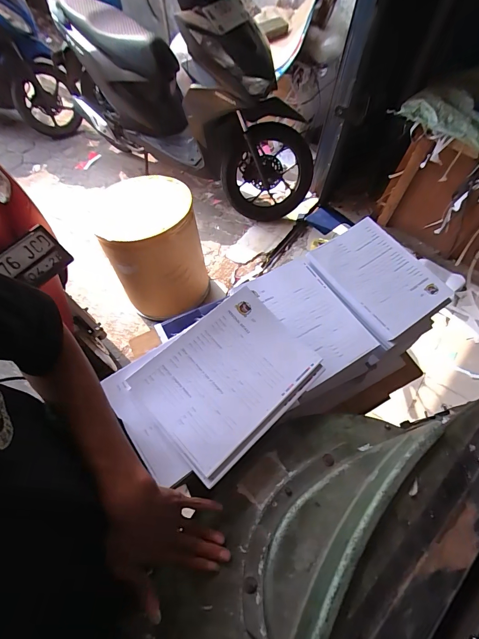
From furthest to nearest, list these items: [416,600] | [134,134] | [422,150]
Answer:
1. [134,134]
2. [422,150]
3. [416,600]

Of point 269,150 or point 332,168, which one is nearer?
point 332,168

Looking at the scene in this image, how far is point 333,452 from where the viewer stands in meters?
0.51

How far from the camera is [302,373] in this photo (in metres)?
0.52

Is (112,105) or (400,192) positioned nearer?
(400,192)

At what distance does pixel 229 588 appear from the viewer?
1.396ft

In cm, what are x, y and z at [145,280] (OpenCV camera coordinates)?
(-39.0, -16.0, 138.3)

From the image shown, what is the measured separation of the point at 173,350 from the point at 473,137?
1.52 m

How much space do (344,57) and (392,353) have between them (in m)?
1.39

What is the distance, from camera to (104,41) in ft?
5.56

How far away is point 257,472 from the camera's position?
1.638ft

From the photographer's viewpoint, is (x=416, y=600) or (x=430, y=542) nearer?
(x=416, y=600)

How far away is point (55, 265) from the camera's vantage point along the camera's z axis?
981mm

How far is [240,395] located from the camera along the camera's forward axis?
19.66 inches

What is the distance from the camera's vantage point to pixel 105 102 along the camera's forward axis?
7.187 ft

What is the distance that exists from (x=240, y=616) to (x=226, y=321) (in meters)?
0.39

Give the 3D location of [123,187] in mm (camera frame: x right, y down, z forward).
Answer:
(-580, -660, 1667)

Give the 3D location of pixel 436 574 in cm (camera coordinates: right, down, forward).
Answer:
(20.3, 26.4, 34.4)

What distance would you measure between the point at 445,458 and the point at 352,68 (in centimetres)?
171.9

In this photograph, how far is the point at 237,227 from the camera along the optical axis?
201.5 centimetres

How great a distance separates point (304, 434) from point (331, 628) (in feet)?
0.75

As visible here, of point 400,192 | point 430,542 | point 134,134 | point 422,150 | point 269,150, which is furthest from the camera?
point 269,150

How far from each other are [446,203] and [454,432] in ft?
4.94
